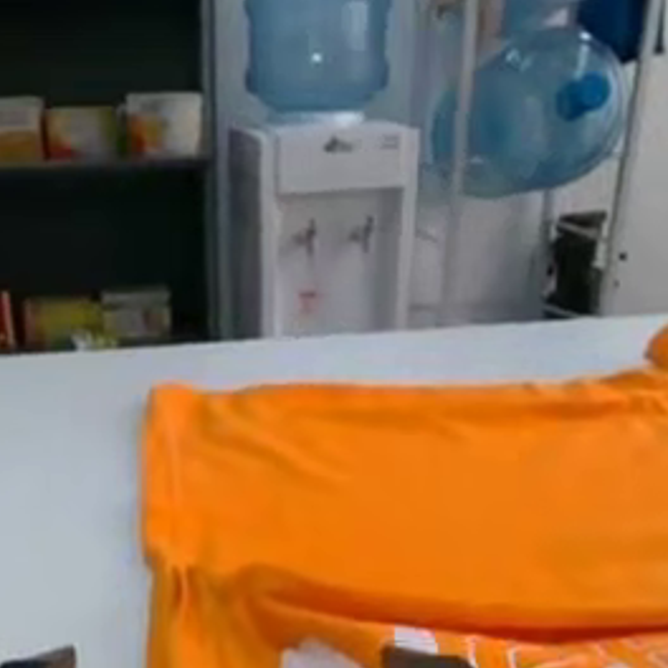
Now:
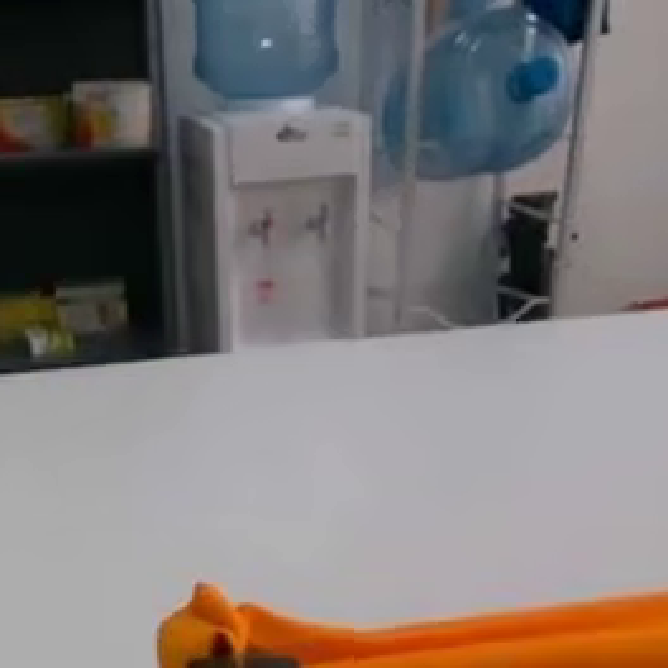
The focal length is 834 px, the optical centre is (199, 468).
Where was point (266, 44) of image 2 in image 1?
[317, 58]
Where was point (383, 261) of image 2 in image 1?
[428, 277]
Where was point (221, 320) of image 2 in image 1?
[264, 328]
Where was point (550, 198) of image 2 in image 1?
[599, 217]
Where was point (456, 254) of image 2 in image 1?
[502, 272]
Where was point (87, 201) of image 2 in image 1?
[136, 209]
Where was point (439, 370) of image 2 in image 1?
[469, 363]
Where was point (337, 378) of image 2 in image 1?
[368, 367]
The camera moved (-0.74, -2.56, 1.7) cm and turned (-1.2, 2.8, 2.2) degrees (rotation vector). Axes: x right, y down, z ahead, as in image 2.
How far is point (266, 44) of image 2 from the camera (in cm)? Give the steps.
Same point in image 1: (317, 58)
Lens distortion: small
Without the rotation = (317, 58) rotated by (1.2, -2.8, -2.2) degrees = (261, 35)
Disparity in y = 35 - 44 = -9 px, too small to triangulate
Estimated depth ≈ 145.8 cm
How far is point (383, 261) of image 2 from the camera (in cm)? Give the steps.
Same point in image 1: (428, 277)
Lens distortion: small
Without the rotation = (428, 277) rotated by (1.2, -2.8, -2.2) degrees = (378, 253)
Disparity in y = 253 - 261 = -8 px, too small to triangulate
Estimated depth ≈ 195.9 cm
